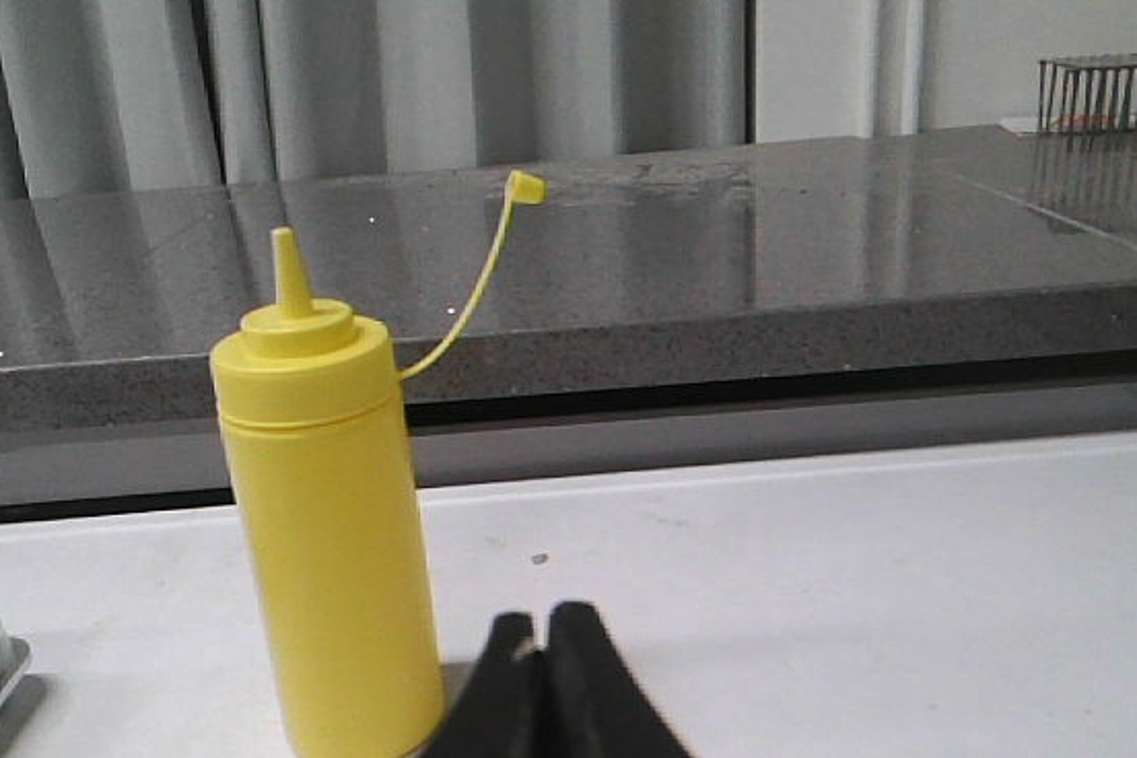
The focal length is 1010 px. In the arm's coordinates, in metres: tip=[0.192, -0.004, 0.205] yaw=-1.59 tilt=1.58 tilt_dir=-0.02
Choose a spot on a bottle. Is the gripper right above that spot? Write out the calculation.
Bottle: pixel (326, 530)
Going straight down, the gripper lands: below the image
Error right in the image: about -0.087 m
Error up in the image: about 0.208 m
Image right, in the arm's axes = (cos(yaw), sin(yaw)) = (cos(-1.59), sin(-1.59)) = (-0.019, -1.000)
Image up, in the arm's axes = (-sin(yaw), cos(yaw)) = (1.000, -0.019)
Move = error right * image right + error up * image up = -0.087 * (-0.019, -1.000) + 0.208 * (1.000, -0.019) = (0.210, 0.083) m
Goal = tip + move = (0.192, -0.004) + (0.210, 0.083) = (0.402, 0.079) m
Length of the move = sqrt(0.210^2 + 0.083^2) = 0.226 m
Lined up (within 0.02 m)? 0.226 >= 0.02, so no
